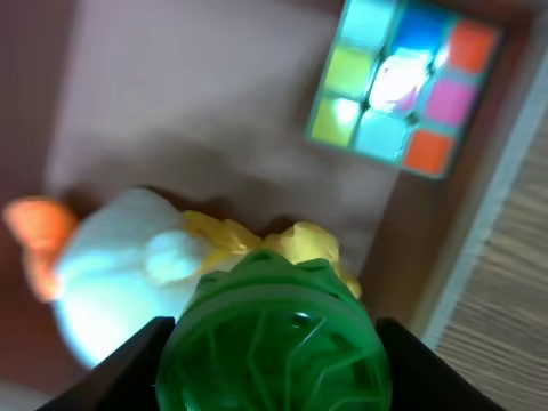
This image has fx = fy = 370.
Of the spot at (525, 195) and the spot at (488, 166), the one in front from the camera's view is the spot at (488, 166).
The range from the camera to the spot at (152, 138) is 8 in.
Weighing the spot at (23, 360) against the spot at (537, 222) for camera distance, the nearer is the spot at (23, 360).
